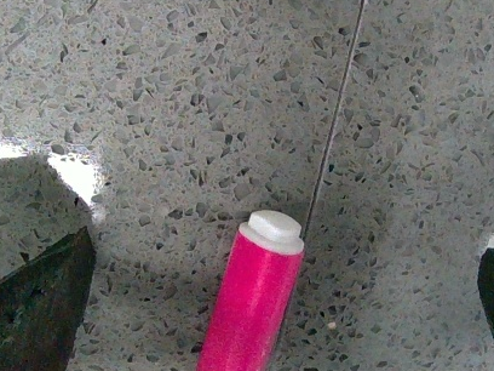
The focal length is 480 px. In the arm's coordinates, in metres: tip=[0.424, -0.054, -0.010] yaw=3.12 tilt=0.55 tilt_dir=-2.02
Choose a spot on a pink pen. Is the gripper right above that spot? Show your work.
Pink pen: pixel (266, 254)
Spot straight below the gripper: (284, 258)
Offset right in the image ≈ -0.004 m
Offset up in the image ≈ 0.001 m
Image right, in the arm's axes = (cos(yaw), sin(yaw)) = (cos(3.12), sin(3.12)) = (-1.000, 0.022)
Image up, in the arm's axes = (-sin(yaw), cos(yaw)) = (-0.022, -1.000)
Move = offset right × image right + offset up × image up = -0.004 × (-1.000, 0.022) + 0.001 × (-0.022, -1.000) = (0.004, -0.001) m
Goal = tip + move = (0.424, -0.054) + (0.004, -0.001) = (0.428, -0.055) m
Distance to move = √(0.004² + (-0.001)²) = 0.004 m
Lined up (within 0.02 m)? 0.004 < 0.02, so yes
